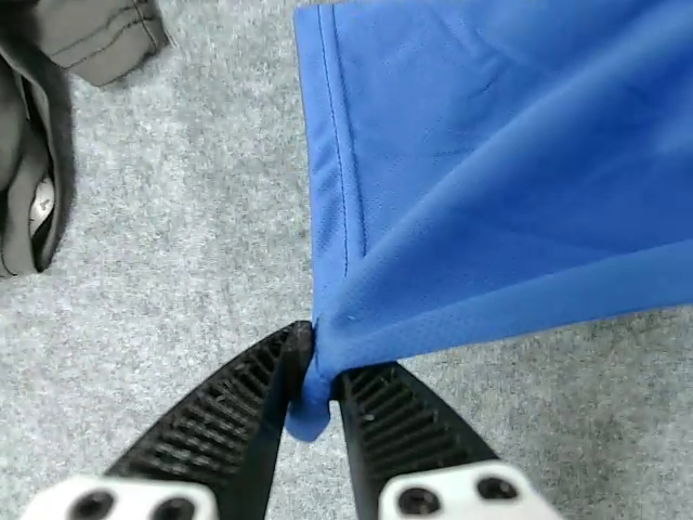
Which sits closer to the camera, pixel column 389, row 96 or the dark garment at column 43, row 163, in this frame? Tell me briefly.
Pixel column 389, row 96 is in front.
If you measured from the camera, would pixel column 602, row 470 or pixel column 240, row 18 be closer? Tell me briefly.
Looks like pixel column 240, row 18.
Say the depth of pixel column 109, row 367. (Unit: millimeters) No need to be exact. Tell me briefly.
Around 250mm.
What distance separates the dark garment at column 43, row 163 from pixel column 639, row 444? (Unit: millimeters) No need to be exact. Tell me briefly.
My estimate is 313mm.
